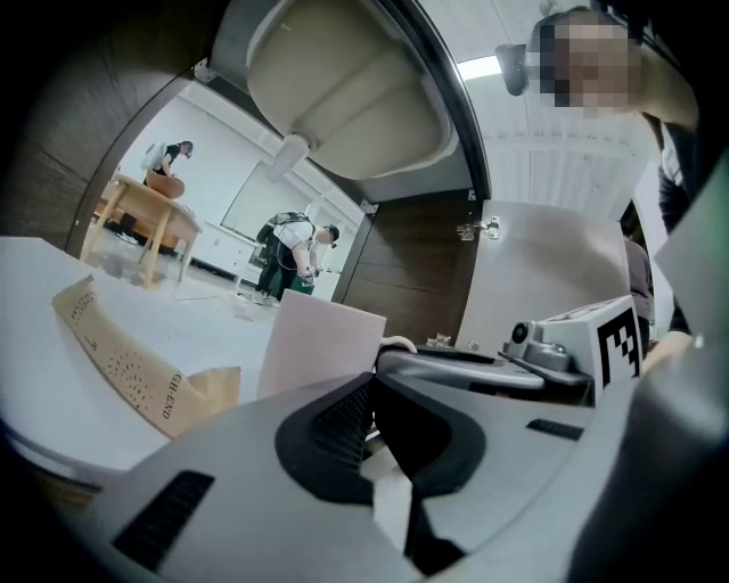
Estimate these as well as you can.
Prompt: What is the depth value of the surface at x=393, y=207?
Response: It's 57.9 cm away.

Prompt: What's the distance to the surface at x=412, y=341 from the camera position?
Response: About 39.0 cm.

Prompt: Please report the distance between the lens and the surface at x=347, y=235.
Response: Roughly 488.0 cm.

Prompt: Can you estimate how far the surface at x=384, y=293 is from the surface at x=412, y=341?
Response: They're about 16.0 cm apart.

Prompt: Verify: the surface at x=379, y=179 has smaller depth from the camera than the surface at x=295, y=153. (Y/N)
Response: N

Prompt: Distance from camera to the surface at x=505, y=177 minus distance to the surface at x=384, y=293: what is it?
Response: 144.0 cm more distance.

